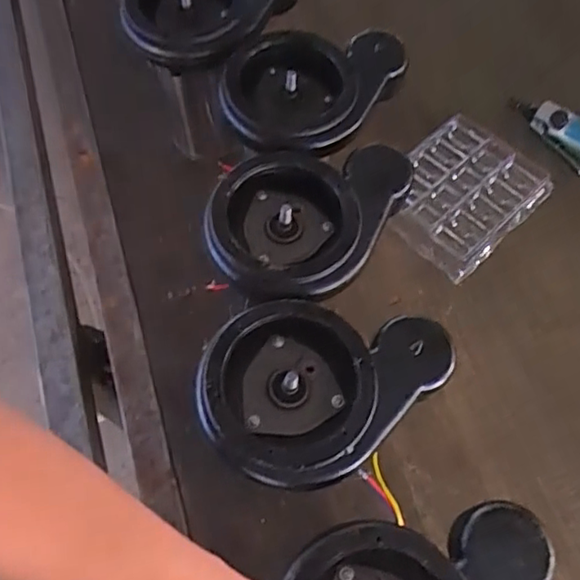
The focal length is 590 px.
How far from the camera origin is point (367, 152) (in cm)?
47.3

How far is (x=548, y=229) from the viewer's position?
2.185 feet

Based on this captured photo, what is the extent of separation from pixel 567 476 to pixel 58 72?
0.824 meters

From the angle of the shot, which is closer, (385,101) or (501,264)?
(385,101)

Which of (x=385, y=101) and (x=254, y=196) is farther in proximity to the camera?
(x=385, y=101)

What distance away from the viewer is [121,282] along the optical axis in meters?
0.609

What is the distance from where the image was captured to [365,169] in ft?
1.552

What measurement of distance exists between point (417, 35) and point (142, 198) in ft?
1.540

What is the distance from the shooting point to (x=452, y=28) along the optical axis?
87.5 centimetres

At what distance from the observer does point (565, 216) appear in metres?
0.675

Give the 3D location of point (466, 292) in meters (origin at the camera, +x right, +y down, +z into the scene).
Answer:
(0.186, 0.002, 0.620)

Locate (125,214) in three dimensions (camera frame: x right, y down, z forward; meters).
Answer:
(-0.195, -0.089, 0.696)

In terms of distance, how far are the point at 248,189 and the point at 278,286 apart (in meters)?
0.092

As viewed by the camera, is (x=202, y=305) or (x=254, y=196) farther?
(x=202, y=305)

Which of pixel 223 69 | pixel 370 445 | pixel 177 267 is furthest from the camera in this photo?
pixel 177 267

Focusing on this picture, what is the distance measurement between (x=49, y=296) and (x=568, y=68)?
675mm

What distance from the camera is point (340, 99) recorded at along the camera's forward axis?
0.490m

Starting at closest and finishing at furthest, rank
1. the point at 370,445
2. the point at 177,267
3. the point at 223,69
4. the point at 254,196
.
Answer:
1. the point at 370,445
2. the point at 254,196
3. the point at 223,69
4. the point at 177,267

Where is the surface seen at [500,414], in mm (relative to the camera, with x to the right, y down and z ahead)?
(201, 119, 562)

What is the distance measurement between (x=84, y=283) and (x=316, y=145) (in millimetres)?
1088

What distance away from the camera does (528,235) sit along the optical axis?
0.660 m

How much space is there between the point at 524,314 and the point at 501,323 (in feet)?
0.097

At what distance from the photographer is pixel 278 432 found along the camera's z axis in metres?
0.387
